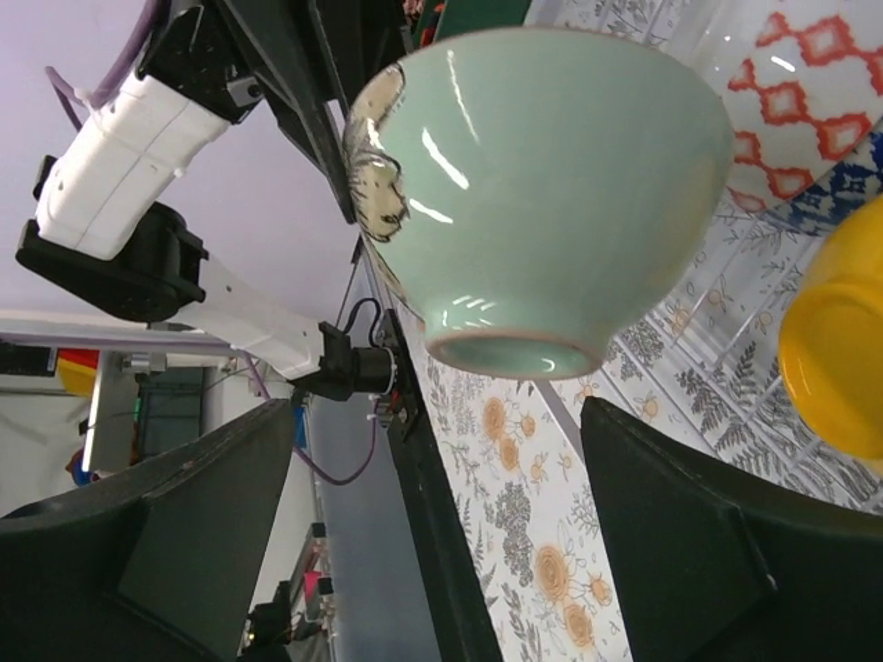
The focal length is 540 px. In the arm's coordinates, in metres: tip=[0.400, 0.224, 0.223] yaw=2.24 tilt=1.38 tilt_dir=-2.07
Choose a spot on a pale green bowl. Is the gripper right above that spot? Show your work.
Pale green bowl: pixel (538, 171)
Spot straight below the gripper: (855, 433)
Offset right in the image ~ 0.045 m (measured in the arm's xy plane; from this camera angle, the point appears left of the landing spot)
Offset up in the image ~ 0.049 m
Image right, in the arm's axes = (cos(yaw), sin(yaw)) = (cos(2.24), sin(2.24)) = (-0.620, 0.784)
Image up, in the arm's axes = (-sin(yaw), cos(yaw)) = (-0.784, -0.620)
Move = offset right * image right + offset up * image up = 0.045 * (-0.620, 0.784) + 0.049 * (-0.784, -0.620) = (-0.066, 0.005) m
New position = tip + move = (0.400, 0.224) + (-0.066, 0.005) = (0.334, 0.229) m
Distance to move = sqrt((-0.066)**2 + 0.005**2) = 0.066 m
Lined up (within 0.02 m)? 0.066 >= 0.02, so no
